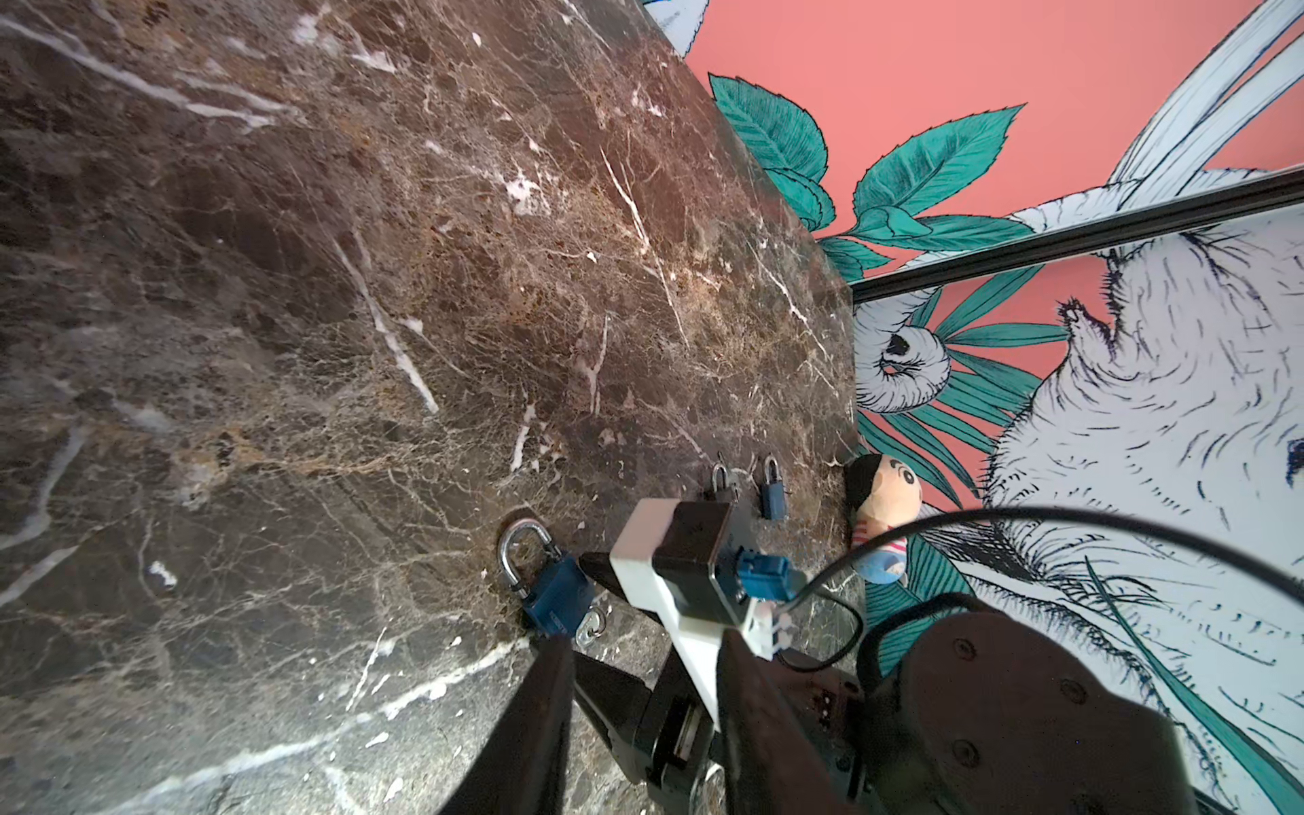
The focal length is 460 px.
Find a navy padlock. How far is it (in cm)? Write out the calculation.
Pixel: (771, 490)
Opposite edges: (771, 455), (774, 519)
Size in the image = sqrt((774 - 771)**2 + (519 - 455)**2) = 64 px
Actual size ~ 6.8 cm
Depth = focal length * actual size / size in the image = 460 * 6.8 / 64 = 48.9 cm
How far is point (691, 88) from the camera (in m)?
0.471
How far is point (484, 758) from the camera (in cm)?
6.3
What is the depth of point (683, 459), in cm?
39.4
